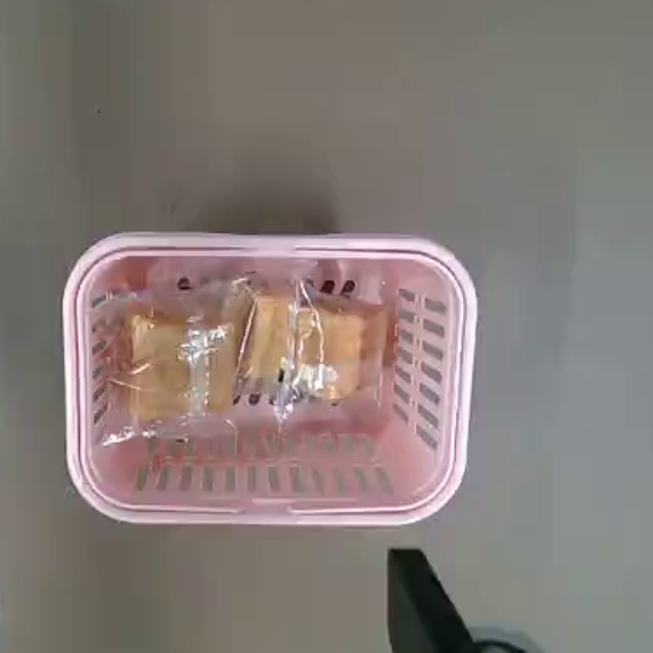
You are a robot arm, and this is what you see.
Looking down the gripper's axis, how far ahead of the tips is the bread packs @ [232, 357]? Measure in cm. A rough figure will do. 33
How deep is the small pink basket @ [276, 481] relative to the fingertips, in the gripper's pointing direction? Measure in cm. A rough figure will do. 35
Horizontally speaking, is the small pink basket @ [276, 481] right of the tool tip? Answer yes or no. yes
